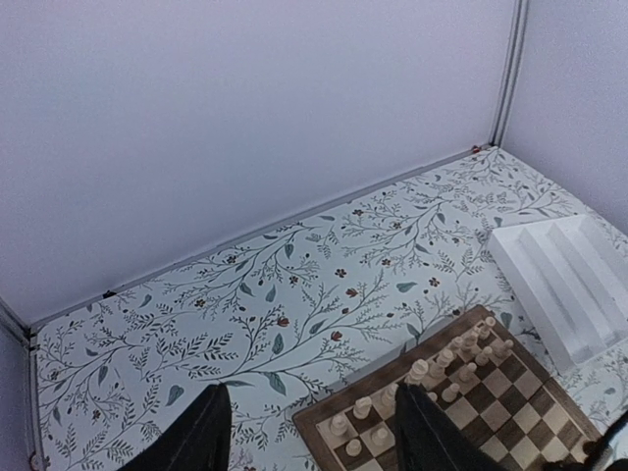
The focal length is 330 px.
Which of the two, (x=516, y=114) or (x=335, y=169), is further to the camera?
(x=516, y=114)

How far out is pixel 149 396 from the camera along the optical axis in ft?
1.158

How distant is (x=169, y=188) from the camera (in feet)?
1.513

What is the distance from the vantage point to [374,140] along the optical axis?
0.615 m

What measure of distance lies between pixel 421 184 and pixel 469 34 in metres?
0.348

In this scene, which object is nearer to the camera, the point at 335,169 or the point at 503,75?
the point at 335,169

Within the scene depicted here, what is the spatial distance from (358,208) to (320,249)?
126 mm

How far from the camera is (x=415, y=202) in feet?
2.017

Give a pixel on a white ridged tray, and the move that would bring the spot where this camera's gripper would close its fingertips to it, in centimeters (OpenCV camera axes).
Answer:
[564,285], offset (41.9, 3.7, 34.7)

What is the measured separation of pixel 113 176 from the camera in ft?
1.315

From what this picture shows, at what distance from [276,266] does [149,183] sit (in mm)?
228

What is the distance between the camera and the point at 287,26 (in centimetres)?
40.4

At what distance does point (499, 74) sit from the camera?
0.691 meters

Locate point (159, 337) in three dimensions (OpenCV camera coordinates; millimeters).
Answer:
(-212, 148, 419)

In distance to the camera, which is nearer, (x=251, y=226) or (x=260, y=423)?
(x=260, y=423)

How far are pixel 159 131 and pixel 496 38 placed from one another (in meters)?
0.738

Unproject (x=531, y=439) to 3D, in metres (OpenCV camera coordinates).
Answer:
(0.244, 0.231, 0.267)

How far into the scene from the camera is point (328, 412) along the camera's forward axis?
12.63 inches
